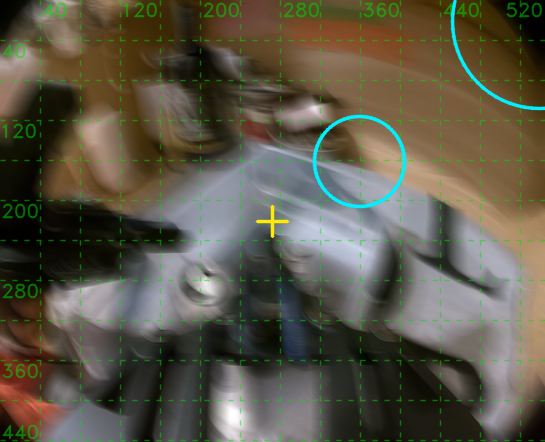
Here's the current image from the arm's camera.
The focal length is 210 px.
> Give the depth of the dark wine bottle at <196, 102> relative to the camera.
about 24.7 cm
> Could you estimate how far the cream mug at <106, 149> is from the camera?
about 26.6 cm
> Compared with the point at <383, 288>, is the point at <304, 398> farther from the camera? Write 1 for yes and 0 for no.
0
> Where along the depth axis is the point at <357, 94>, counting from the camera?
about 28.2 cm
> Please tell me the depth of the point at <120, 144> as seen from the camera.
about 28.6 cm
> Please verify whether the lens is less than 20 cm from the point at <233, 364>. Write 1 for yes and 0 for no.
1
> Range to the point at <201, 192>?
about 18.2 cm
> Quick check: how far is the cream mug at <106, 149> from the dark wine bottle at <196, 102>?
about 18.3 cm
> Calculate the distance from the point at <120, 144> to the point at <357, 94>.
about 42.2 cm
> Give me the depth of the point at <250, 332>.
about 7.3 cm
